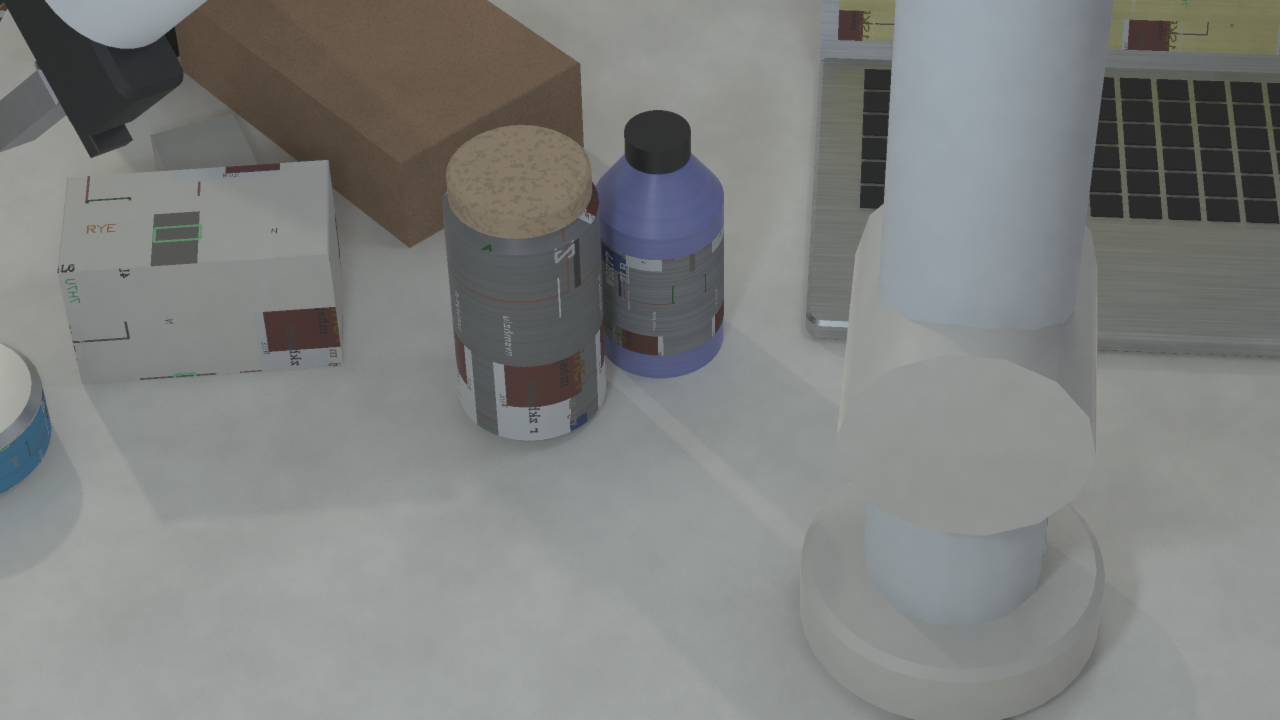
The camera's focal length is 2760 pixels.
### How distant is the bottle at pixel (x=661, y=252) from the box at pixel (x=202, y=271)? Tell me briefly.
Looks like 21 cm.

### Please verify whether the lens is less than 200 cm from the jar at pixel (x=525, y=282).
Yes.

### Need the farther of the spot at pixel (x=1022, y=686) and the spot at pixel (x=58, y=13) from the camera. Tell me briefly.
the spot at pixel (x=1022, y=686)

